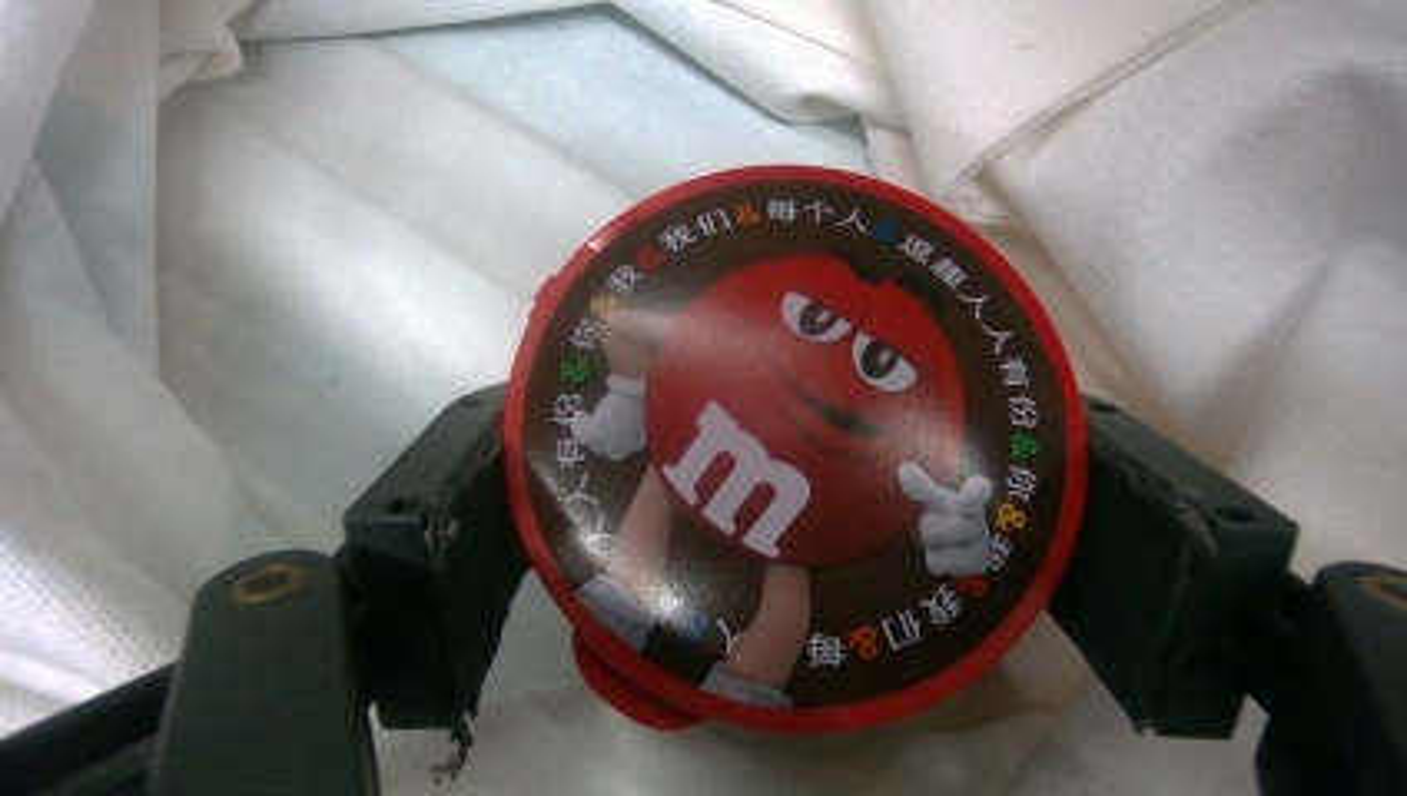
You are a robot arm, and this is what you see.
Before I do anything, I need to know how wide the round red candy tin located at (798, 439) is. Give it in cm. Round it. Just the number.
7

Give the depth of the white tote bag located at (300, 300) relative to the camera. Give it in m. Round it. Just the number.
0.16

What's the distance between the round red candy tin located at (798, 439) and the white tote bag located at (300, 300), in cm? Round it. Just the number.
13

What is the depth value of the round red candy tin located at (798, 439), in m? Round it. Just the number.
0.08

